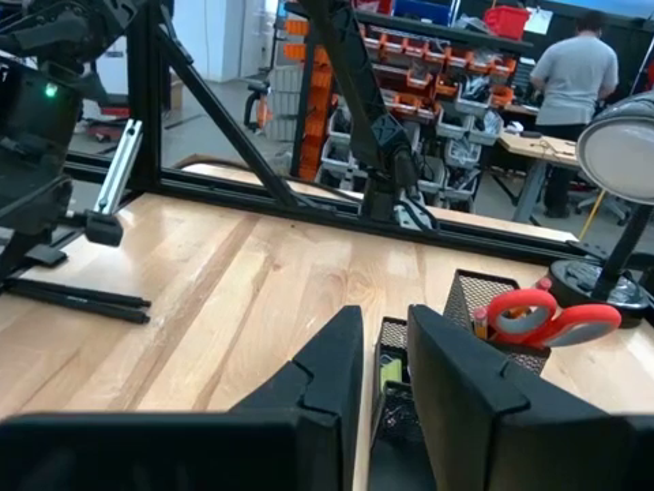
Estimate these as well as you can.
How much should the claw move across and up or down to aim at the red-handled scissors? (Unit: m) right: 0.110 m; down: 0.080 m
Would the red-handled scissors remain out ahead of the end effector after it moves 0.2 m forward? no
